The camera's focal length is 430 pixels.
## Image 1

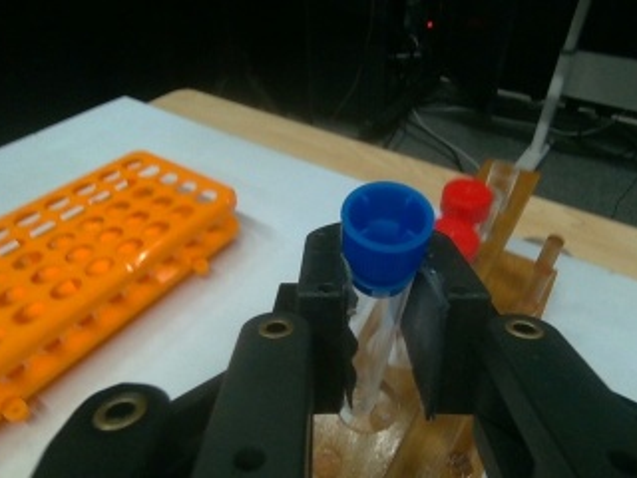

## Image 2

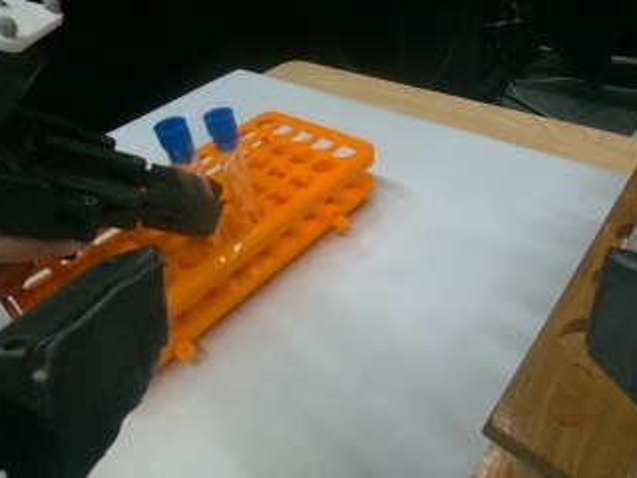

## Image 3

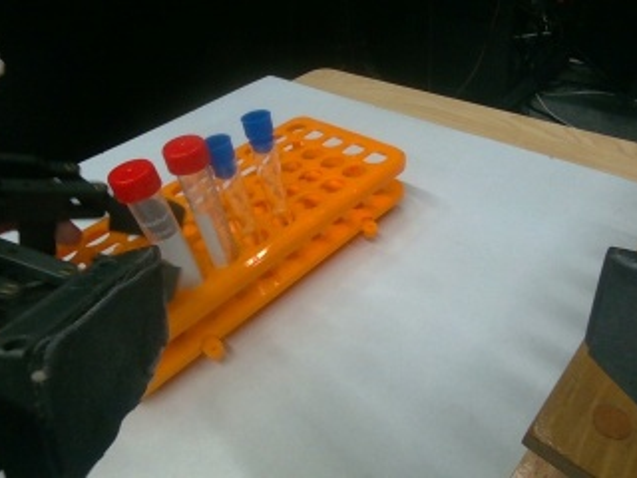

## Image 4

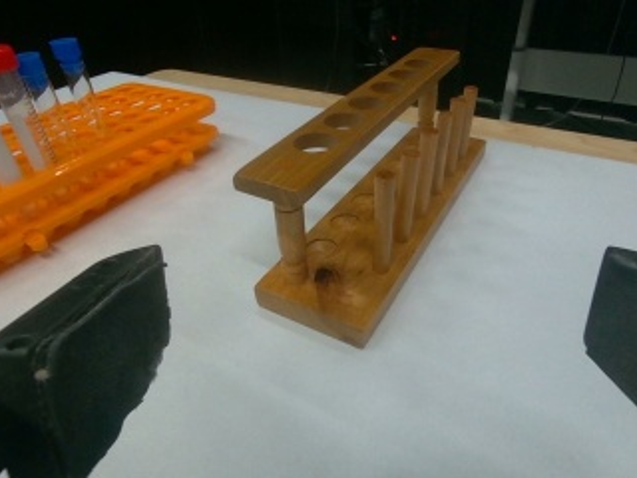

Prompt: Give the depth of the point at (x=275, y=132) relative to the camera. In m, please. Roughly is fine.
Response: Its depth is about 0.44 m.

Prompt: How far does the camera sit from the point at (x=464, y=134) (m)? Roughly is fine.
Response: 0.32 m.

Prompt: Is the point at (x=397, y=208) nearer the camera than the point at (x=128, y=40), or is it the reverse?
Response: The point at (x=397, y=208) is closer to the camera.

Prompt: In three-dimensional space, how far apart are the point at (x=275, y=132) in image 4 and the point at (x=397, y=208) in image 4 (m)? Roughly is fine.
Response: approx 0.23 m

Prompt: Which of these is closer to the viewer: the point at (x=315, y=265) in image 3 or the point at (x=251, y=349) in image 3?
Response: The nearer one is the point at (x=251, y=349) in image 3.

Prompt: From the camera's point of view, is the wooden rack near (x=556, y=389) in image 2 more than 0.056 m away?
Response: Yes.

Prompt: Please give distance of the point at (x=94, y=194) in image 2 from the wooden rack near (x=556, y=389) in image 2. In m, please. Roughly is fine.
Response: Close to 0.20 m.

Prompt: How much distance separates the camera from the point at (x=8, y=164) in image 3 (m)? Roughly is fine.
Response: About 0.22 m from the camera.

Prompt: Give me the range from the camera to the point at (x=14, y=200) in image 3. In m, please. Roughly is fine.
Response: Its depth is about 0.21 m.

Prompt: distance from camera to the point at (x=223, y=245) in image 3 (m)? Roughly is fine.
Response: Somewhere near 0.24 m.

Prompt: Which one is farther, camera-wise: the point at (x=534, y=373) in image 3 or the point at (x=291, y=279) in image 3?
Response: It's the point at (x=291, y=279) in image 3.

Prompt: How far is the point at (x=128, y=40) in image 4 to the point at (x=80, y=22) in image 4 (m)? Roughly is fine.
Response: They're about 0.19 m apart.

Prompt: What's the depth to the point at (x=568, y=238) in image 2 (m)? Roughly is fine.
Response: Maybe 0.29 m.

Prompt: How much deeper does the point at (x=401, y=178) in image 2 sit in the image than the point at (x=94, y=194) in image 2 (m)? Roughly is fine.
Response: Looks like 0.17 m.

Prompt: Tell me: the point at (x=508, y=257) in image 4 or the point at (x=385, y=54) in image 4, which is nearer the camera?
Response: The point at (x=508, y=257) in image 4 is closest.

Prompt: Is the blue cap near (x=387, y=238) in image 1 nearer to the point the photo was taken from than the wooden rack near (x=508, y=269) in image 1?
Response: Yes.

